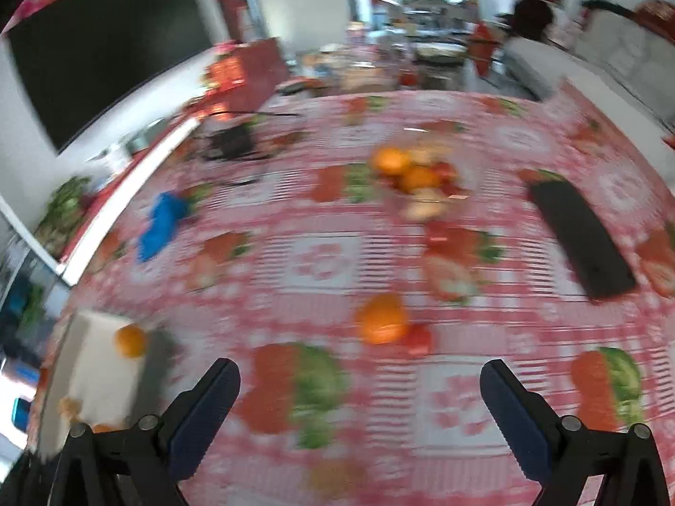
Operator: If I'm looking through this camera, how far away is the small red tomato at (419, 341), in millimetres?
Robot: 192 mm
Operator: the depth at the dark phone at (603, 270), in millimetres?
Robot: 202 mm
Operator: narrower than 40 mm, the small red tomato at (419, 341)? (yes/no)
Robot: Yes
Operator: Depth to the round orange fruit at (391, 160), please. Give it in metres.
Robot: 0.270 m
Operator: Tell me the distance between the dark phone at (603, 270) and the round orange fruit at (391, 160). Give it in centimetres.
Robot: 23.6 cm
